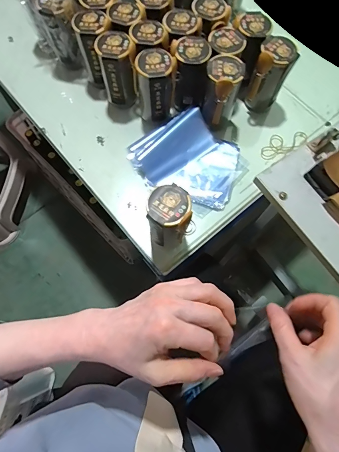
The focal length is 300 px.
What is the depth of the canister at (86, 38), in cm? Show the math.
Edges: (79, 11), (104, 87)
Physical span ≈ 16.4 cm
Apparent span = √((104 - 79)² + (87 - 11)²) = 80 px
Depth = focal length · physical span / apparent span = 300 · 16.4 / 80 = 61.5 cm
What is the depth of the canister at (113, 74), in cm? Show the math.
Edges: (110, 30), (130, 107)
Physical span ≈ 15.9 cm
Apparent span = √((130 - 110)² + (107 - 30)²) = 80 px
Depth = focal length · physical span / apparent span = 300 · 15.9 / 80 = 59.6 cm
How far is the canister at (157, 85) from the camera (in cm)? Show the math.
Edges: (155, 48), (155, 122)
Physical span ≈ 14.5 cm
Apparent span = 122 - 48 = 74 px
Depth = focal length · physical span / apparent span = 300 · 14.5 / 74 = 58.8 cm
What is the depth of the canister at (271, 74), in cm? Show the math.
Edges: (287, 38), (248, 109)
Physical span ≈ 16.3 cm
Apparent span = √((287 - 248)² + (109 - 38)²) = 81 px
Depth = focal length · physical span / apparent span = 300 · 16.3 / 81 = 60.4 cm
